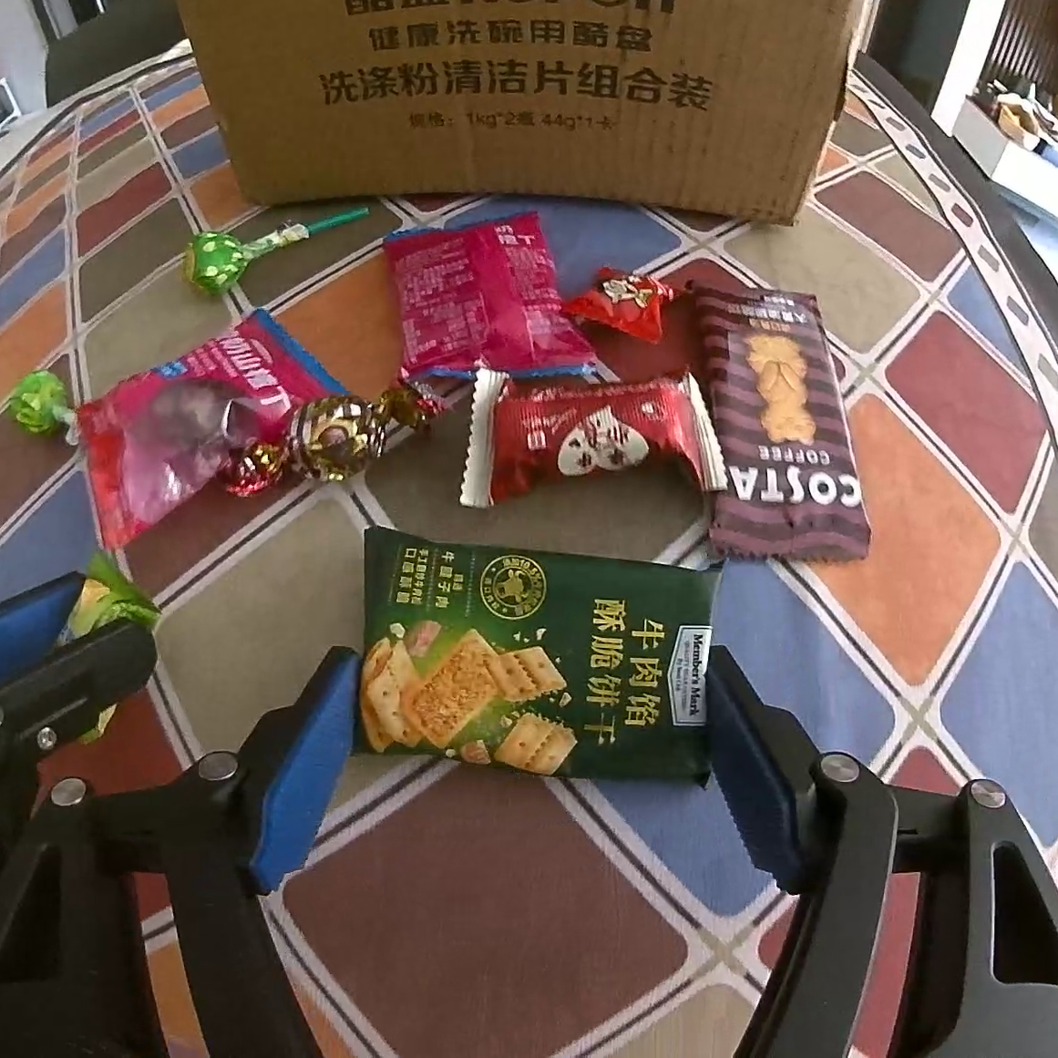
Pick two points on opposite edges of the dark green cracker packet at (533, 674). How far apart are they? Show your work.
Real size ≈ 4.4 cm
Edge pixels: (521, 769), (550, 553)
Size in the image = √((550 - 521)² + (769 - 553)²) = 218 px
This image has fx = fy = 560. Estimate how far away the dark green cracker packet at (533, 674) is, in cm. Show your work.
Depth = focal length · real size / size in the image = 560 · 4.4 / 218 = 11.3 cm
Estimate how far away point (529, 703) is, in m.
0.104
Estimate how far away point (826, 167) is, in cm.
22.0
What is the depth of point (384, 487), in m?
0.144
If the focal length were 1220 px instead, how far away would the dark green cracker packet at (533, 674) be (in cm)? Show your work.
Depth = focal length · real size / size in the image = 1220 · 4.4 / 218 = 24.6 cm
